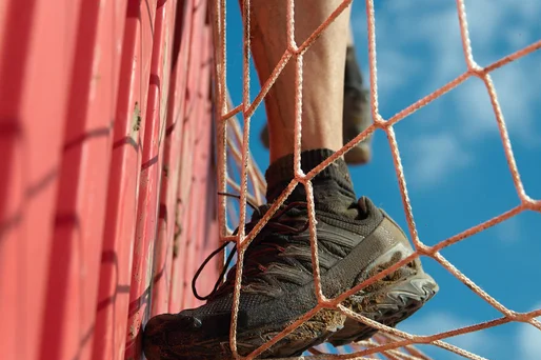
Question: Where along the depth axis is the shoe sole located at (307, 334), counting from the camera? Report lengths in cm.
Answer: 122.9 centimeters

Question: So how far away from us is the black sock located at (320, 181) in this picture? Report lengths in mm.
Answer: 1329 millimeters

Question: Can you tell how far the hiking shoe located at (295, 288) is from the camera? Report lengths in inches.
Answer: 48.8 inches

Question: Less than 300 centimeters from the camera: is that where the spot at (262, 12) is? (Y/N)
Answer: Y

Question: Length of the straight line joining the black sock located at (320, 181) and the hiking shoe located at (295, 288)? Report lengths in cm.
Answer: 13.7 centimeters

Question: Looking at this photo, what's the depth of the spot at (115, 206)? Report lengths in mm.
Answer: 1101 millimeters

